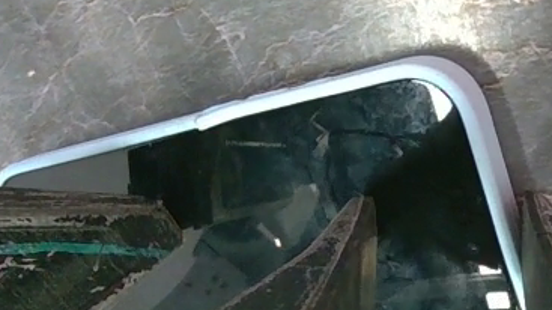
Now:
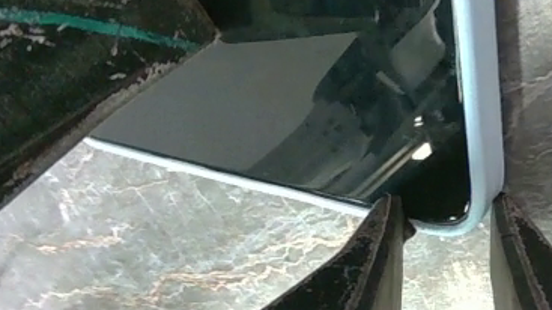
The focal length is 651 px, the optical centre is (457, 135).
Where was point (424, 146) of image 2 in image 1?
out of view
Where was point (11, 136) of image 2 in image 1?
out of view
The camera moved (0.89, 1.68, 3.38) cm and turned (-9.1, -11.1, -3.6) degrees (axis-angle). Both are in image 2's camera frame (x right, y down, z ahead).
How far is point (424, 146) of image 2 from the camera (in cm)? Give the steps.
Same point in image 1: out of view, so can't triangulate
Depth ≈ 14.1 cm
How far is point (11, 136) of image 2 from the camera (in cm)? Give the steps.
Same point in image 1: out of view, so can't triangulate
Depth ≈ 12.4 cm
